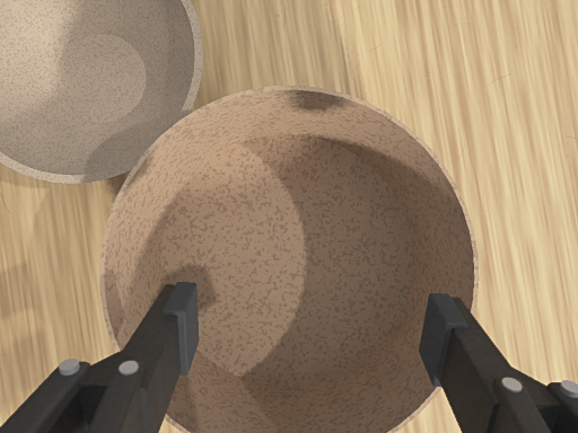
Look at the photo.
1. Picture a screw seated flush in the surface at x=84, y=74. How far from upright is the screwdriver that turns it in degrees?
Roughly 0°.
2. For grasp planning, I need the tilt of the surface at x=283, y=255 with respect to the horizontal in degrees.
Roughly 0°.
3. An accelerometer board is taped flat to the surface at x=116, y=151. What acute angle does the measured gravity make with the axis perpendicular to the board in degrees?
Roughly 44°.
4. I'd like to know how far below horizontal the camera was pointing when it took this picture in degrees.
Roughly 88°.
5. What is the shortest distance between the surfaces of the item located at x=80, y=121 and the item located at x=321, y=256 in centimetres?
Roughly 1.1 centimetres.
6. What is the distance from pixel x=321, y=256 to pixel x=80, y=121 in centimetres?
Roughly 17.7 centimetres.
